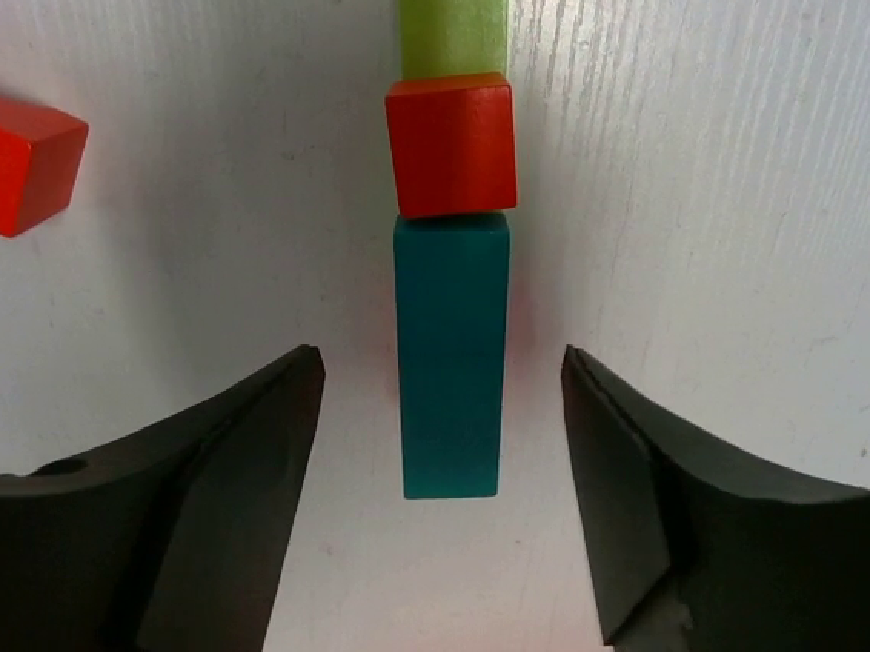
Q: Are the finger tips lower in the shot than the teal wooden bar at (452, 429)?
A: No.
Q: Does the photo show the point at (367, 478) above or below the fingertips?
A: Below.
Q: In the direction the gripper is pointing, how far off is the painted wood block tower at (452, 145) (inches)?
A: 0.7 in.
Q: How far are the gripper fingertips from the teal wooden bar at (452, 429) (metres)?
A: 0.018 m.
